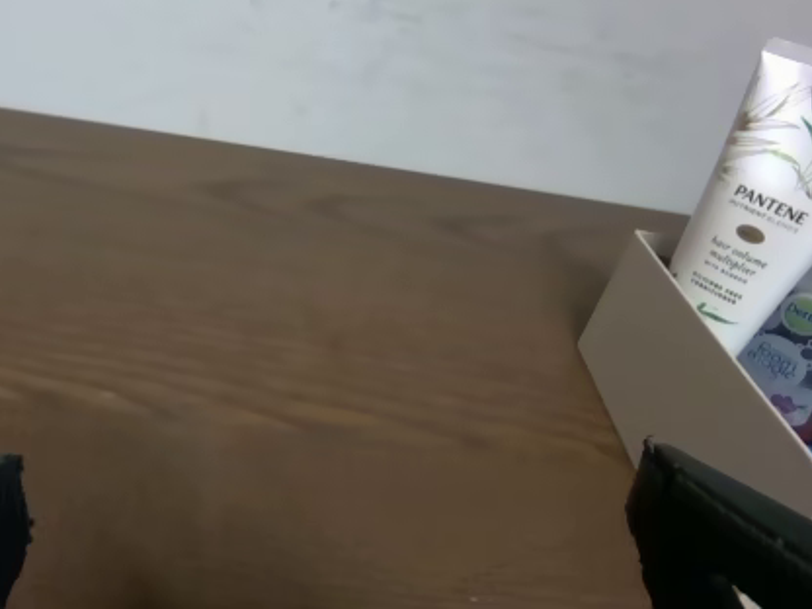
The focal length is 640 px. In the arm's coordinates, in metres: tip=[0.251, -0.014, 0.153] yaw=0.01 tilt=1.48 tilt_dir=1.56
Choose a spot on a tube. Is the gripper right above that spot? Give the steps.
Tube: at (781, 170)
Spot straight below the gripper: below the picture
Gap right in the picture ≈ 0.224 m
Gap up in the picture ≈ 0.212 m
Picture right, in the arm's axes = (cos(yaw), sin(yaw)) = (cos(0.01), sin(0.01)) = (1.000, 0.010)
Picture up, in the arm's axes = (-sin(yaw), cos(yaw)) = (-0.010, 1.000)
Move = gap right × picture right + gap up × picture up = 0.224 × (1.000, 0.010) + 0.212 × (-0.010, 1.000) = (0.222, 0.214) m
Target = tip + move = (0.251, -0.014) + (0.222, 0.214) = (0.473, 0.200) m
Length of the move = √(0.222² + 0.214²) = 0.308 m
Lined up (within 0.02 m)? 0.308 ≥ 0.02, so no
